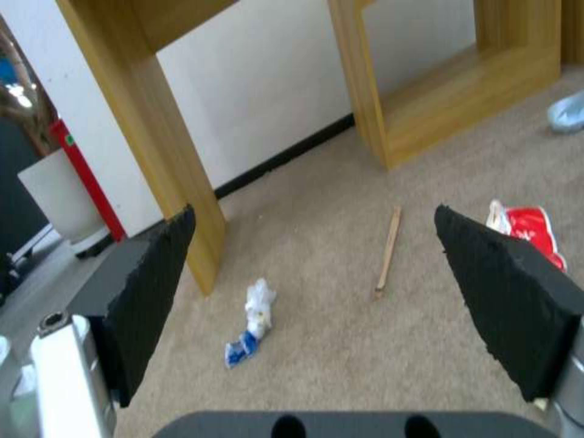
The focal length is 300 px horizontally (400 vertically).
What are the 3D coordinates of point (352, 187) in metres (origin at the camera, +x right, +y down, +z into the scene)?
(0.210, -0.081, 1.038)

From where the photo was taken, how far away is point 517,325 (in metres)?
0.083

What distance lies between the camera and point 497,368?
1.492 feet

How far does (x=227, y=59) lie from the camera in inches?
53.00

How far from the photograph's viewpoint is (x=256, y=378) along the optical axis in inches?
25.53

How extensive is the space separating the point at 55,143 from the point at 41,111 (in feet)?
0.485

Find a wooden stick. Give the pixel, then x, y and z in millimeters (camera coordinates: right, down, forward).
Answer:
(388, 250), at (235, 59, 726)

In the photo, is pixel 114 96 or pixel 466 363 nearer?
pixel 466 363

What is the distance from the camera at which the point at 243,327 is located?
77.9 cm

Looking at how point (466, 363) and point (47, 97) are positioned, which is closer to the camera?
point (466, 363)

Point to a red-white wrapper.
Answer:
(530, 226)

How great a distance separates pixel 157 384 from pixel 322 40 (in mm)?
1202

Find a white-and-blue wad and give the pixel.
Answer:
(253,319)

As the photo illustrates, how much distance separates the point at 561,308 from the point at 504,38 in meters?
1.343

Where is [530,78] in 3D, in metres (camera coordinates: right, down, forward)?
(0.763, -0.337, 0.937)

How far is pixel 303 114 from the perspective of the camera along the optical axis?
56.64 inches

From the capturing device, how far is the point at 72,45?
1278mm

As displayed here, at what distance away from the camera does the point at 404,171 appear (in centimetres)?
96.7

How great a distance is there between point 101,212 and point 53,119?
0.516 metres

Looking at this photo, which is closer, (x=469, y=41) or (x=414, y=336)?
(x=414, y=336)
